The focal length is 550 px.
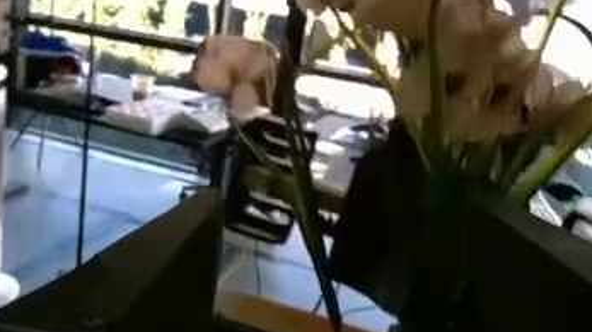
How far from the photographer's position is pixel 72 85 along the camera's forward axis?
7.863 feet

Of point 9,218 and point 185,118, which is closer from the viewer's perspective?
point 185,118

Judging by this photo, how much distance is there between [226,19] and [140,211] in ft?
4.368

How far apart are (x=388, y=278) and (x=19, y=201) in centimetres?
332.4

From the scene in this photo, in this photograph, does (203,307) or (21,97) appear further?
(21,97)

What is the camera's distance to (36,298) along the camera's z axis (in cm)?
6.5

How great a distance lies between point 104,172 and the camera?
369.9 centimetres

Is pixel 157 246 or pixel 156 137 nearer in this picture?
pixel 157 246

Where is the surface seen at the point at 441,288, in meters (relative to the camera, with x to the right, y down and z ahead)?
(0.052, 0.044, 0.204)

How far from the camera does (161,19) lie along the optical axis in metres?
3.638

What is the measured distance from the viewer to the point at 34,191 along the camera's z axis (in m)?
3.295

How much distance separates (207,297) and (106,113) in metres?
2.146

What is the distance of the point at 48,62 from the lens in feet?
8.357

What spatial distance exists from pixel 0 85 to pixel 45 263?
97.6 centimetres

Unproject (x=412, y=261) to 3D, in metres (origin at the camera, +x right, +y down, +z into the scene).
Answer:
(0.046, 0.037, 0.222)

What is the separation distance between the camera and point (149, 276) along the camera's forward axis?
6.9 cm

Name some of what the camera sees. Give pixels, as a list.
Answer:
- spray (481, 60)

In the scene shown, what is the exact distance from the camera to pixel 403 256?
22.8 centimetres
